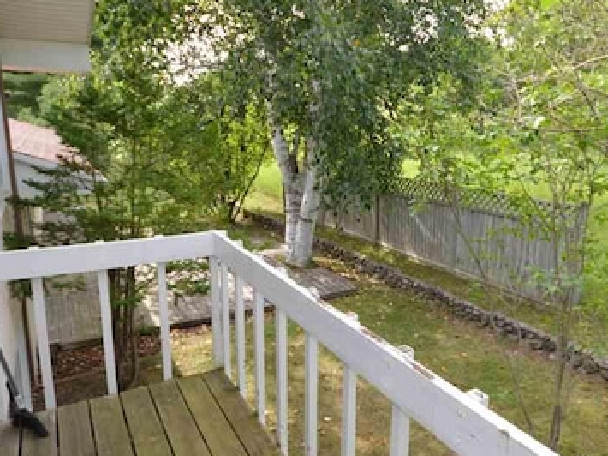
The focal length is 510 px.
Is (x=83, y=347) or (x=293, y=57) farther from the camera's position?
(x=83, y=347)

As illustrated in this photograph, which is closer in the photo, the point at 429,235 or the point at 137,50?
the point at 137,50

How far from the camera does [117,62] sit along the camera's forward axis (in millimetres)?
7135

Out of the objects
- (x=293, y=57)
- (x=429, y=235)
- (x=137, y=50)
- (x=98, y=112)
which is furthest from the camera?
(x=429, y=235)

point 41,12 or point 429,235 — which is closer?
point 41,12

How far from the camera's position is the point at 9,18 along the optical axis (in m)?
5.96

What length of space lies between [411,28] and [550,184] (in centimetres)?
373

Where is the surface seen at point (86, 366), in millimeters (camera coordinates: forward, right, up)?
(6278, -2478, -1595)

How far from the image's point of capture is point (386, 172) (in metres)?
6.26

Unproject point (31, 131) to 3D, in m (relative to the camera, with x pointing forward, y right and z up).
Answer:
(16.11, -7.93, 2.87)

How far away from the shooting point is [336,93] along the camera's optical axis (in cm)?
558

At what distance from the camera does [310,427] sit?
214 cm

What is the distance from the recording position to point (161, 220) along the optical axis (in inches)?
203

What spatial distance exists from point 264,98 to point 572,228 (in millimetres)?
4052

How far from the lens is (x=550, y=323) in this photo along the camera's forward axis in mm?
5852

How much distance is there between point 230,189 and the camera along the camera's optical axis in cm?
1124

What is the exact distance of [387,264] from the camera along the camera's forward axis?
28.5ft

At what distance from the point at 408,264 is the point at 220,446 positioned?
661 cm

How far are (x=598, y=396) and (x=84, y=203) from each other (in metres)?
5.23

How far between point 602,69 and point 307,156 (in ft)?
16.2

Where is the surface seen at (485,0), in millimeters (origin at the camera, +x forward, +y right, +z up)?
(6583, 2443, 3036)

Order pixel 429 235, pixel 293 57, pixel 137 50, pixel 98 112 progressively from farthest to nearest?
pixel 429 235 → pixel 137 50 → pixel 293 57 → pixel 98 112

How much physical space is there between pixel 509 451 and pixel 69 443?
2.23m
